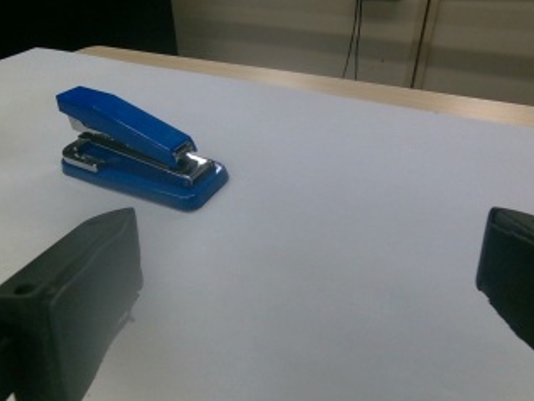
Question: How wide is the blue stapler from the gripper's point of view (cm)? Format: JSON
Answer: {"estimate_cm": 5.7}

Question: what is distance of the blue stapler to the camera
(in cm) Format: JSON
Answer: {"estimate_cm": 26.4}

